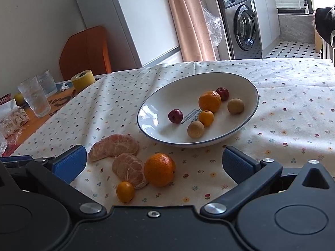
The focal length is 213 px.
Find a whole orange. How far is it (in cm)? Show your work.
Position in the image: (159, 169)
Edges: (144, 166), (174, 173)
Apparent span = sqrt((174 - 144)^2 + (173 - 166)^2) = 31 px
Physical span ≈ 3.9 cm
Depth = focal length * physical span / apparent span = 213 * 3.9 / 31 = 26.8 cm
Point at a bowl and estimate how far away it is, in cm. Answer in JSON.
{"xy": [254, 107], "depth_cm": 28.2}
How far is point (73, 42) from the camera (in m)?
1.398
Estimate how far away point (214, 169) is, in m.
0.257
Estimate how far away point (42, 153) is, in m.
0.418
